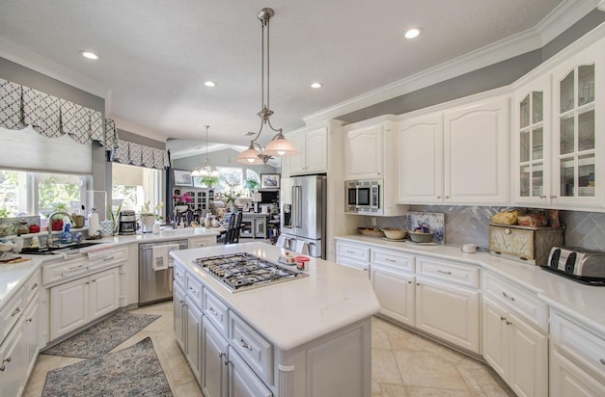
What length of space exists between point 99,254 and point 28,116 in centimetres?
150

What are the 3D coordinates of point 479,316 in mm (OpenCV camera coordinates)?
(1468, 983, 2165)

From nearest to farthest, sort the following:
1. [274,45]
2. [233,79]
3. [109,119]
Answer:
[274,45]
[233,79]
[109,119]

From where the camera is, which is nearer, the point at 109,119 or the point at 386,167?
the point at 386,167

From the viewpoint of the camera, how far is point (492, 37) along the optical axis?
2.24 metres

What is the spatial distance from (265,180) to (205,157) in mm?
2363

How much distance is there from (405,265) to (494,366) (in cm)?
99

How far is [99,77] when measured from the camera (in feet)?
9.66

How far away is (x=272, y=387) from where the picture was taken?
1.04 metres

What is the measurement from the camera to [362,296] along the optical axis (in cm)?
138

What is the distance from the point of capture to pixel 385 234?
3.13m

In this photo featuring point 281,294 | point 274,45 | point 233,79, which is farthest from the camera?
point 233,79

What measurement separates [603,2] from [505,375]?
222cm

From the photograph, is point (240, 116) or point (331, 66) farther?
point (240, 116)

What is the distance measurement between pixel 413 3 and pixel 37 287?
144 inches

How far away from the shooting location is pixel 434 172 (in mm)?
2680

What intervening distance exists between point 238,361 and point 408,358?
1.71m

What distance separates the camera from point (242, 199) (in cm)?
887

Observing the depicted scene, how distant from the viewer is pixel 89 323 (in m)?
2.75

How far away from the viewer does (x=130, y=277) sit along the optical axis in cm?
324

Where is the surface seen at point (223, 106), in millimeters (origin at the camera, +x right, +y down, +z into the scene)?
(-1179, -1372, 3869)

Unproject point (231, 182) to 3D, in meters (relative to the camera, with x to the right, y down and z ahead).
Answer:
(-2.77, -0.62, 10.07)

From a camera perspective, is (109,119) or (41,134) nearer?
(41,134)
